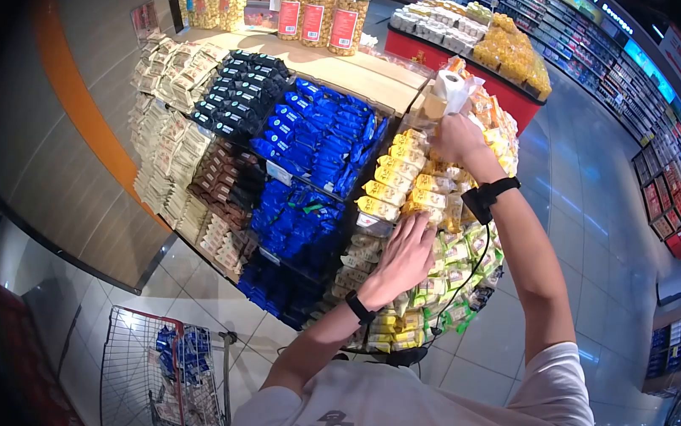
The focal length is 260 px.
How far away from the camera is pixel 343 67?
651mm

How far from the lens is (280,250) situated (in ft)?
2.54

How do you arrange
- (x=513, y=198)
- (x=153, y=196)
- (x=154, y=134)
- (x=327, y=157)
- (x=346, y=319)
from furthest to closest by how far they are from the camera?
1. (x=153, y=196)
2. (x=154, y=134)
3. (x=327, y=157)
4. (x=346, y=319)
5. (x=513, y=198)

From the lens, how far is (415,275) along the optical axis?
438 mm

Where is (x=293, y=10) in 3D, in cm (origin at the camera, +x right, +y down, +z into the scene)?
(-16.8, -64.2, 63.2)

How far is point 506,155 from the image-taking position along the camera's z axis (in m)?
0.55

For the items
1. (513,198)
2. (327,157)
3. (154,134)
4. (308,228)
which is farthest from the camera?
(154,134)

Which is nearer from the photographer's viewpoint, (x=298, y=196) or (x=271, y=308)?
(x=298, y=196)

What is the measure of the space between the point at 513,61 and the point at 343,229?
212.8 centimetres

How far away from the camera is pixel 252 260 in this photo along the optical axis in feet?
3.00

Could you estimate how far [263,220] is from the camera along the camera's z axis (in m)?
0.78

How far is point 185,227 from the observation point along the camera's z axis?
3.339 ft

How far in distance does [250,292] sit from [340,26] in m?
0.94

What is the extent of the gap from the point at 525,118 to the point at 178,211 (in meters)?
2.76

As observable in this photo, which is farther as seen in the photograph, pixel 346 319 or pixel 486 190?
pixel 346 319

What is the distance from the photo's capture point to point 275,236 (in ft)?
2.55

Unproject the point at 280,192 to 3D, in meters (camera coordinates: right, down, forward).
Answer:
(-0.182, -0.060, 0.766)

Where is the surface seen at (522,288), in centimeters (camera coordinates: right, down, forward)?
(26.7, 11.3, 30.3)

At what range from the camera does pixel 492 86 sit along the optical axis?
201.8cm

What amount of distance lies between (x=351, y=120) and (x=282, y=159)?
191 mm

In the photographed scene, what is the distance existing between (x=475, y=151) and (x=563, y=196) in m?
2.51

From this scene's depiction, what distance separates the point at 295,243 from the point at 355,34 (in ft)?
2.14

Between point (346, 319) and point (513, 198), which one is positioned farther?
point (346, 319)
